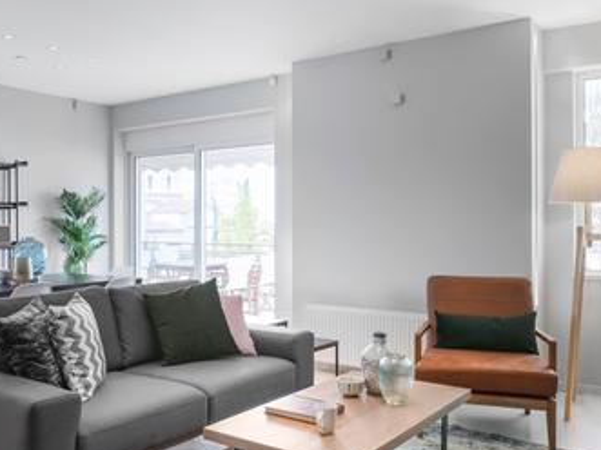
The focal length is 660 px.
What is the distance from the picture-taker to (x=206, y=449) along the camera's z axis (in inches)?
137

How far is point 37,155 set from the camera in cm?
685

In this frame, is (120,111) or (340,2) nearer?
(340,2)

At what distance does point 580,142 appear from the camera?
206 inches

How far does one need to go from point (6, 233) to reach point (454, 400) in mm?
4822

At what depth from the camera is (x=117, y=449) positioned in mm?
2706

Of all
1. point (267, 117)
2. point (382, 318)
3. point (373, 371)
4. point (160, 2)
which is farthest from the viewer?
point (267, 117)

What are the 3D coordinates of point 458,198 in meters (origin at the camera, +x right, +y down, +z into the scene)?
(1.14, -0.19, 5.17)

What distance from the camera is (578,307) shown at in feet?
15.2

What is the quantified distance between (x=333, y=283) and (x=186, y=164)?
2577 mm

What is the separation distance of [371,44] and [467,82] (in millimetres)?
829

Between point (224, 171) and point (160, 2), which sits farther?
point (224, 171)

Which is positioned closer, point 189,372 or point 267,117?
point 189,372

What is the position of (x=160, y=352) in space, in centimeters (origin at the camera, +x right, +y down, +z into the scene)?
(-83, 75, 377)

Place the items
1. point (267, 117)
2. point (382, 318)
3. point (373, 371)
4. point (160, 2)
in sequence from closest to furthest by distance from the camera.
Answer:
point (373, 371)
point (160, 2)
point (382, 318)
point (267, 117)

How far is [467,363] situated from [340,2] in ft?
7.86

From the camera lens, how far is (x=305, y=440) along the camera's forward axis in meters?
2.48

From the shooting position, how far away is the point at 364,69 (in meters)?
5.57

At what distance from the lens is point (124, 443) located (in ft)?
8.99

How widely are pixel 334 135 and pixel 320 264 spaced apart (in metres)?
1.10

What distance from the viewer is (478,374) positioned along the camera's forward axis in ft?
12.3

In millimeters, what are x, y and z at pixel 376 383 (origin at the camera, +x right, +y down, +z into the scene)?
(333, 732, 3081)

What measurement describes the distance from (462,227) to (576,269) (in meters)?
0.82
